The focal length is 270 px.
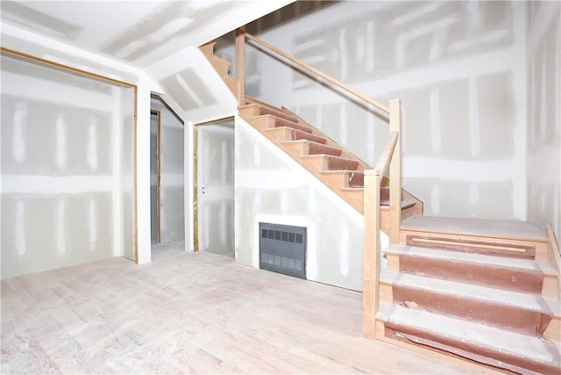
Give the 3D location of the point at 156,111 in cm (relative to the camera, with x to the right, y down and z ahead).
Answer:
(-219, -135, 477)

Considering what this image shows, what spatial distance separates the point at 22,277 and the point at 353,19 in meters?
5.11

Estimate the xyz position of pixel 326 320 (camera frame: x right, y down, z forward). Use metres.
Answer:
(0.35, 1.01, 2.04)

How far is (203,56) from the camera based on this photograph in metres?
3.05

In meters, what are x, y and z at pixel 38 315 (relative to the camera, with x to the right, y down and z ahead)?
(-1.94, 1.02, 2.16)

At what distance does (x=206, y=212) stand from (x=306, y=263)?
80.2 inches

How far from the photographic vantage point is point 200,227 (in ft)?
13.8

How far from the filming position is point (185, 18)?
2.42 meters

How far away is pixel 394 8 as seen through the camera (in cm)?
334

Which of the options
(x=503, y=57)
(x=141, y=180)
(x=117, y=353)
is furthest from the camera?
(x=141, y=180)

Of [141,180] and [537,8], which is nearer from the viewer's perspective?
[537,8]

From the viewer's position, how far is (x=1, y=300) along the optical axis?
2422 mm

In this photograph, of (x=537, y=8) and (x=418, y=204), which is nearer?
(x=537, y=8)

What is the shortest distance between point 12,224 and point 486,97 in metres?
5.38

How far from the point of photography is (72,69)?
2.99 metres

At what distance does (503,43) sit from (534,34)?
403 millimetres

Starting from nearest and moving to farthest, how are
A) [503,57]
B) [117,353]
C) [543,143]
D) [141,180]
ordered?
[117,353] < [543,143] < [503,57] < [141,180]

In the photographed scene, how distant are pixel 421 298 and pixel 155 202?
4714 millimetres

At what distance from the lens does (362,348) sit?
170 cm

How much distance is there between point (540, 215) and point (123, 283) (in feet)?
12.8

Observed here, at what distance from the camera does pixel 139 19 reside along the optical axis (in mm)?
2436

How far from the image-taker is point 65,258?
3.42 m

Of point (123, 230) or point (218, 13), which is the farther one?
point (123, 230)
